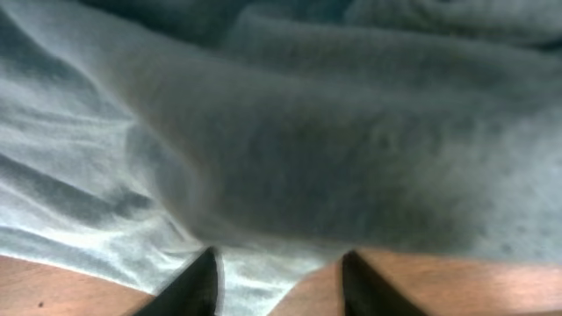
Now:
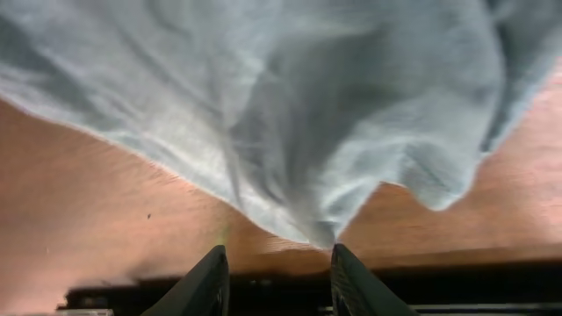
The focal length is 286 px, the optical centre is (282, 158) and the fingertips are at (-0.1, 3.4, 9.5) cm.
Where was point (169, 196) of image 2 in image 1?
[59, 285]
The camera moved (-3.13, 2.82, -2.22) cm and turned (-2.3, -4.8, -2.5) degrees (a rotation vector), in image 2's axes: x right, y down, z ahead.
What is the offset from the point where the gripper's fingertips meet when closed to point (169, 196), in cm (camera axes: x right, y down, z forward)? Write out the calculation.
In image 1: (59, 285)
Lens distortion: small
Without the rotation = (59, 285) rotated by (2.3, 4.8, 2.5) degrees = (94, 256)
Parallax in x = 94 - 169 = -75 px
Pixels from centre = 94 - 282 = -188 px
Depth = (focal length × move right - pixels from centre × move ahead) / parallax = (286 × (-3.13) - (-188) × (-2.22)) / (-75) = (-895.18 - 417.36) / (-75) = -1312.54 / (-75) = 17.5 cm
Right of the camera = (x - centre x) × depth / focal length = (169 - 282) × 17.5 / 286 = -6.9 cm
Down from the camera = (y - centre y) × depth / focal length = (196 - 158) × 17.5 / 286 = 2.3 cm
Offset = (right, down, depth) - fingertips = (-6.9, 2.3, 17.5) - (-0.1, 3.4, 9.5) = (-6.8, -1.1, 8.0) cm
Would the fingertips close on that exact spot? no
